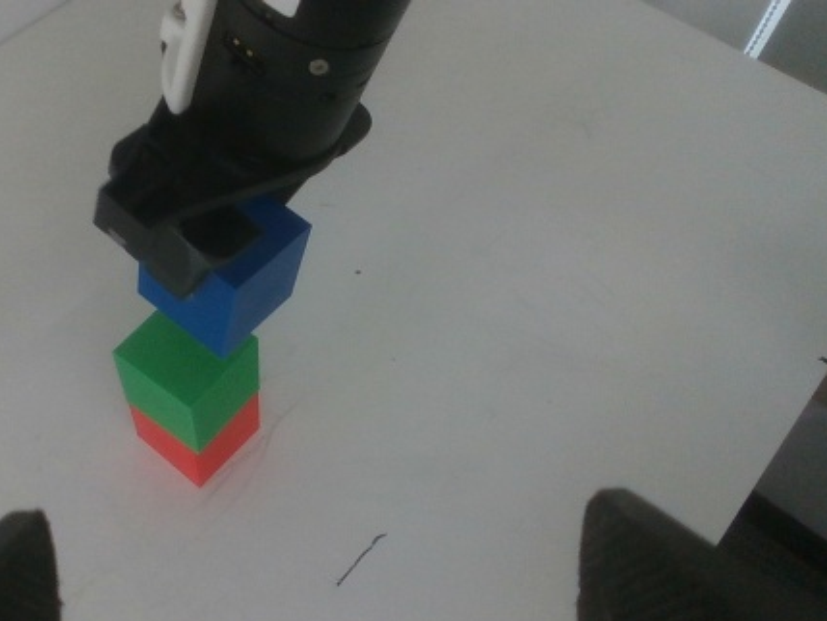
Which way must you shift to be aligned with the green cube at (187, 386): left or right?
Looks like left.
Which way must you shift to be aligned with the blue cube at (243, 290): left or right?
Looks like left.
how far ahead of the gripper tips is the green cube at (187, 386) along its axis
Give it in cm.
Roughly 28 cm.
Quick check: fingertips to the blue cube at (243, 290), along the approach axis, how far? Give it in cm.
It's 22 cm.
